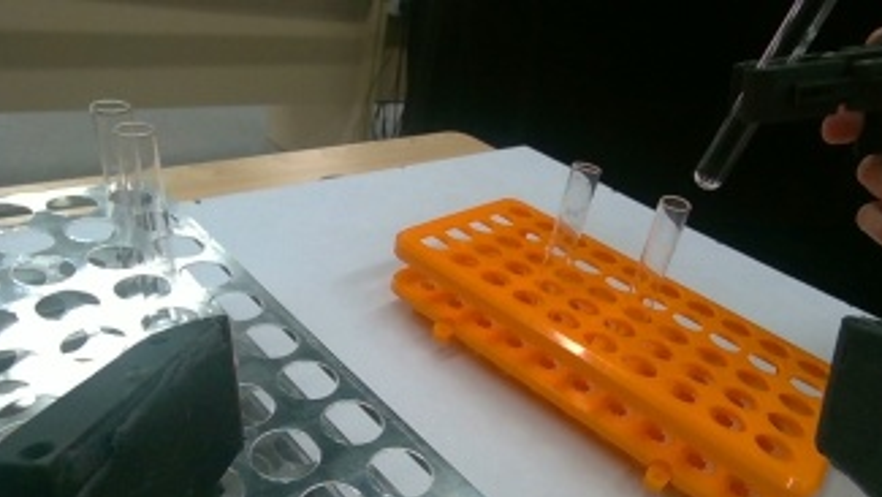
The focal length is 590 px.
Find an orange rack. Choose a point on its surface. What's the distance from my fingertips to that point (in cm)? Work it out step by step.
Where the fingertips would meet: at (518, 336), depth ~ 11.2 cm
Orange rack: at (679, 381), depth ~ 28.3 cm
Forward = object depth - fingertip depth = 28.3 - 11.2 = 17.1 cm
Right of the fingertips ~ 9.3 cm
Down from the fingertips ~ 2.5 cm
Distance = sqrt(forward**2 + right**2 + down**2) = sqrt(17.1**2 + 9.3**2 + 2.5**2) = 19.6 cm
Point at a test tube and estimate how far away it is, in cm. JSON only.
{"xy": [584, 175], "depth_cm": 29.6}
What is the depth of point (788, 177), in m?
1.03
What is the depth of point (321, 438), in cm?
17.3
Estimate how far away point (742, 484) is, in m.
0.27
